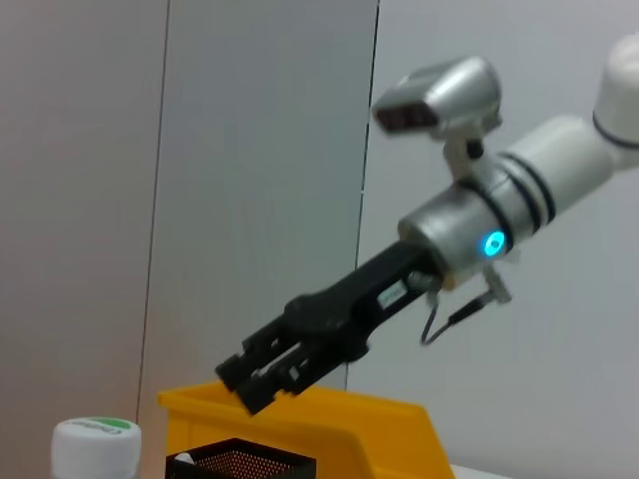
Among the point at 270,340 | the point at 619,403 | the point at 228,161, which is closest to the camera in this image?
the point at 270,340

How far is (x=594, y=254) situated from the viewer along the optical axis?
3.007 feet

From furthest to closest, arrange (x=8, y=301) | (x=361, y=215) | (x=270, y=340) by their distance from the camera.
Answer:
(x=361, y=215)
(x=8, y=301)
(x=270, y=340)

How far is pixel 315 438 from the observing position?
57.1 cm

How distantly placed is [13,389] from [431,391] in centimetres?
56.1

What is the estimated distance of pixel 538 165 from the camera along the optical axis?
0.531 m

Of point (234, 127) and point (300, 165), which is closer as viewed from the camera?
point (234, 127)

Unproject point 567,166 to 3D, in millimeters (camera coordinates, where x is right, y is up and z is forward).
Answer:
(166, 49, 535)

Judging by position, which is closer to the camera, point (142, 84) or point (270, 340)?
point (270, 340)

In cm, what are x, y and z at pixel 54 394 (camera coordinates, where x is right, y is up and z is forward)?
(-20.8, -12.3, 61.1)

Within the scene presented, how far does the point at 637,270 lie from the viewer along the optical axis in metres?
0.896

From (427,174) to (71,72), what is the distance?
1.715 feet

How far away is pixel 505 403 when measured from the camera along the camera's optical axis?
95.0 centimetres

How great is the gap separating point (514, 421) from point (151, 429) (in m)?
0.455

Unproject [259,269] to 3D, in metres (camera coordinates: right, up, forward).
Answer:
(-0.066, -0.032, 0.847)

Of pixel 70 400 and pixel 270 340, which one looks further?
pixel 70 400

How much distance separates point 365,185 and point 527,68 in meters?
0.245

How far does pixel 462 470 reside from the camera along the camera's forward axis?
0.923 meters

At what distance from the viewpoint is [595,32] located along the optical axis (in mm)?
931

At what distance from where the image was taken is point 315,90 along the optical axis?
3.042 ft

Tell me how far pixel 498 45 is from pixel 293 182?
0.313 metres

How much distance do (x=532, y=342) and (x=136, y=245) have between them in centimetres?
50.2

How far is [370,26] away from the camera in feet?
3.408
